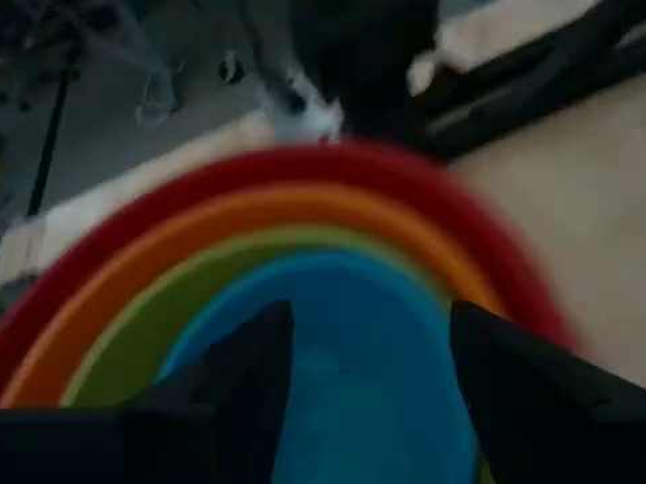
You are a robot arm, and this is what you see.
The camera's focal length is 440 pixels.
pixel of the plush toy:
plush toy not found
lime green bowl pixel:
(146,342)
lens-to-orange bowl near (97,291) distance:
8.4 in
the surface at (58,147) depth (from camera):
76.3 in
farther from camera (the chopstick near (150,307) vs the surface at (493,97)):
chopstick not found
